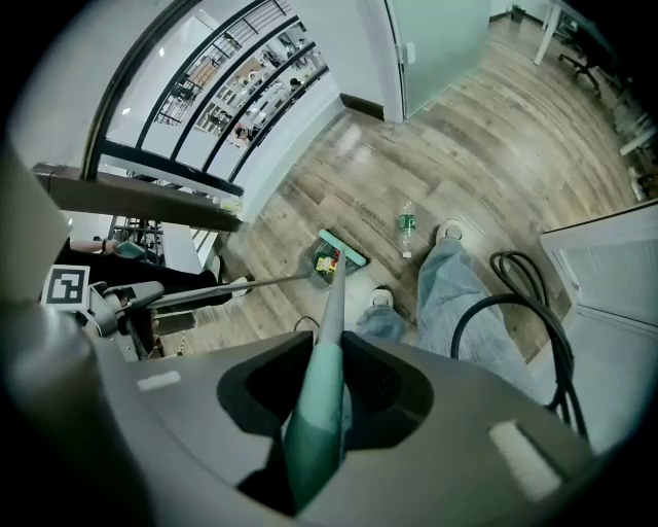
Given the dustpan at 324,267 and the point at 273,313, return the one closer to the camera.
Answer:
The dustpan at 324,267 is in front.
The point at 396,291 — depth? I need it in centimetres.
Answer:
About 67.6 centimetres from the camera.
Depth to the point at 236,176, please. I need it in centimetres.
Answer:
It's roughly 87.9 centimetres from the lens.
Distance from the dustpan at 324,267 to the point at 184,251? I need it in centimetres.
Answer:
Roughly 274.1 centimetres in a straight line.
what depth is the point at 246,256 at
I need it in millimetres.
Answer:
It's about 1071 millimetres away.
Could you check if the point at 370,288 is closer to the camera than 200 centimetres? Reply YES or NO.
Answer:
YES.
